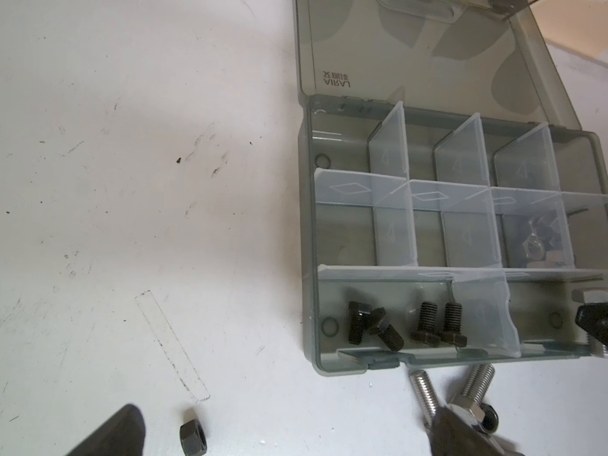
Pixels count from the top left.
If this photo were flipped top to bottom, would the black nut at (191,434) appear to the left or right of the black screw at (359,309)? left
If the image gets a direction arrow showing which way the black screw at (359,309) must move to reach the gripper, does it point left or right? left
